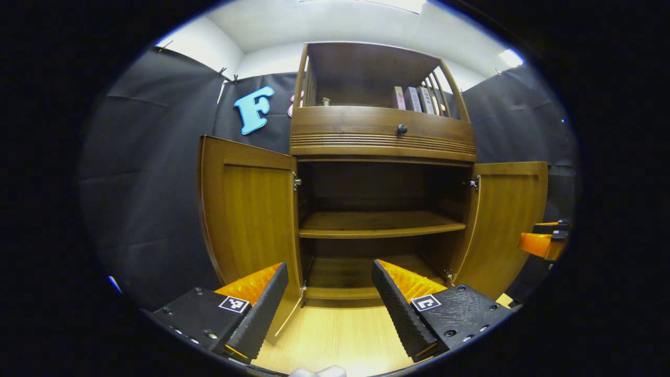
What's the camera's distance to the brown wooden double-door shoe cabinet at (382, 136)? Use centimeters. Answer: around 38.2 cm
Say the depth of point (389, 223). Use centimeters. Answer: around 51.1 cm
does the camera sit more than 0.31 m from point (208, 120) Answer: yes
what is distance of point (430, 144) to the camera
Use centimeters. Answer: around 37.7 cm
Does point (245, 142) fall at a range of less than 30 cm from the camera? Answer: no
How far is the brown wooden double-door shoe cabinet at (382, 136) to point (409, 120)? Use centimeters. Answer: around 10.0 cm
